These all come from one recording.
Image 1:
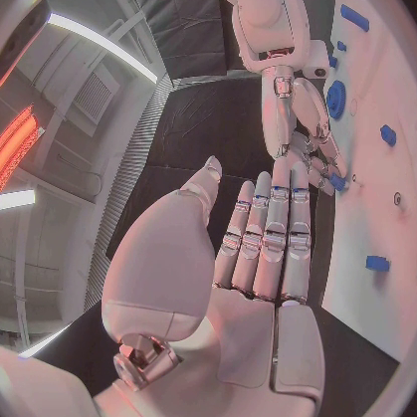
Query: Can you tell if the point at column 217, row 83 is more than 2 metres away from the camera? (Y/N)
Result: N.
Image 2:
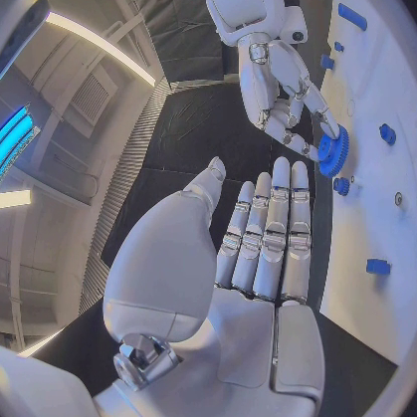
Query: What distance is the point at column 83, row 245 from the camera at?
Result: ~1.15 metres.
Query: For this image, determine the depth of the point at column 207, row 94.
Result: ~1.04 metres.
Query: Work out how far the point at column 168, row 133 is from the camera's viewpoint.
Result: ~1.08 metres.
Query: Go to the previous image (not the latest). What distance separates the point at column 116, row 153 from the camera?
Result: ~1.40 metres.
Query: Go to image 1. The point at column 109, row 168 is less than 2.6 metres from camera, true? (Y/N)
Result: Y.
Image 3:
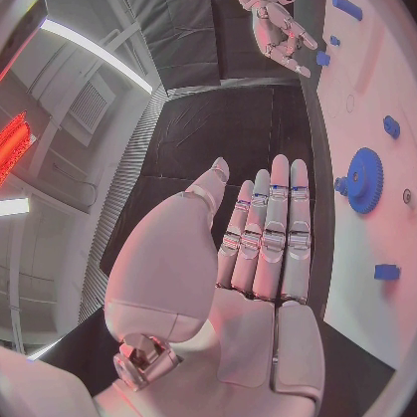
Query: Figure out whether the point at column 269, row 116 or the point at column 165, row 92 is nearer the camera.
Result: The point at column 269, row 116.
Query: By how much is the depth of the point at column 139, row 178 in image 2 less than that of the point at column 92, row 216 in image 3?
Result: 0.17 metres.
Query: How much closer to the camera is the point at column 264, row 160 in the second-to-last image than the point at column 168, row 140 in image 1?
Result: 0.35 metres.
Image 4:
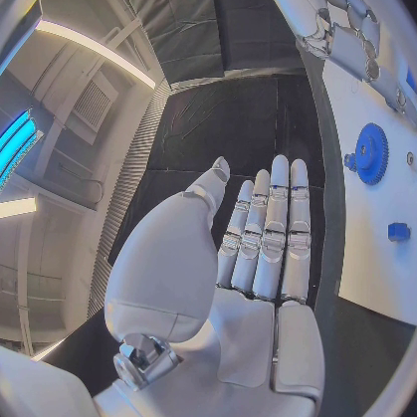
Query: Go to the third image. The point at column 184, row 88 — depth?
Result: ~1.24 metres.
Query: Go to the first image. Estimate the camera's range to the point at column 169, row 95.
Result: ~1.25 metres.
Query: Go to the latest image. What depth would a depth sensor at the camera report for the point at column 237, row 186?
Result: ~0.73 metres.
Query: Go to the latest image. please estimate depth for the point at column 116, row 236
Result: ~1.02 metres.
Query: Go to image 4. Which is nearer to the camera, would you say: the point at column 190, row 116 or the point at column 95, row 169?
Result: The point at column 190, row 116.
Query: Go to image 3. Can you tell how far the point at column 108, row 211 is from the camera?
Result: ~1.16 metres.
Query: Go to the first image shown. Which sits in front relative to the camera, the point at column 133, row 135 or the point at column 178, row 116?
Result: The point at column 178, row 116.
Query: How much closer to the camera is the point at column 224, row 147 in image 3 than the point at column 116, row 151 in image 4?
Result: 0.63 metres.
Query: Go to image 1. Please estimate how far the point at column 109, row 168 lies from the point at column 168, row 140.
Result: ~0.93 metres.
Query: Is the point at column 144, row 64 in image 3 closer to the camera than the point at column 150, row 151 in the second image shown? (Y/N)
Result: N.
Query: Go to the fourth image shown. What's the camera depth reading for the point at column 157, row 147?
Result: ~1.12 metres.
